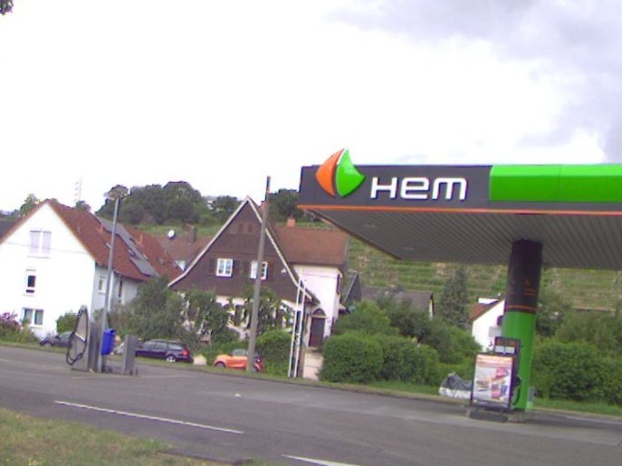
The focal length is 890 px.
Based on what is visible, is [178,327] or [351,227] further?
[178,327]

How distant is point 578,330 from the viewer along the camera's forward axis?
213 ft

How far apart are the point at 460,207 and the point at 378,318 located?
4403cm

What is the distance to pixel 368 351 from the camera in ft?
173

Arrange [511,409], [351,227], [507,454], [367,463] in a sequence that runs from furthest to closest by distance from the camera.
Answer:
1. [351,227]
2. [511,409]
3. [507,454]
4. [367,463]

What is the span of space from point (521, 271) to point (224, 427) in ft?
47.8

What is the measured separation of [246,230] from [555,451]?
45987 millimetres

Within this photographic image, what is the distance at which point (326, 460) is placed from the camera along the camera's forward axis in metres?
10.1

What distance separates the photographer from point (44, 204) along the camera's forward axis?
2471 inches

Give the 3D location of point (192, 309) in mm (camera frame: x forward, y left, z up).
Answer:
(57060, 7583, -4646)

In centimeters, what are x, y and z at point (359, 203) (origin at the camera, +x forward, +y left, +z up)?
(2221, -109, 64)

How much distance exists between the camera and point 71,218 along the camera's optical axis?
209ft

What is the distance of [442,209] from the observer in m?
21.5

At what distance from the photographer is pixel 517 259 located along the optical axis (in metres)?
25.0

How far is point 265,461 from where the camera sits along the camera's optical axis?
8571 millimetres

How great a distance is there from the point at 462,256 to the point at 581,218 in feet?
26.6

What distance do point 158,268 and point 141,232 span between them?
6.08m

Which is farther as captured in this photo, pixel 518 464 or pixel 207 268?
pixel 207 268

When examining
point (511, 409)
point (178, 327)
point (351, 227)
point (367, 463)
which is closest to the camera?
point (367, 463)

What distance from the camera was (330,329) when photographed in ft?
203

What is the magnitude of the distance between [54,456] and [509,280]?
733 inches

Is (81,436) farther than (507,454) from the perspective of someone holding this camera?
No

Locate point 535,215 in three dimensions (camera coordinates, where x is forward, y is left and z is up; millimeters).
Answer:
(21357, -4844, 280)
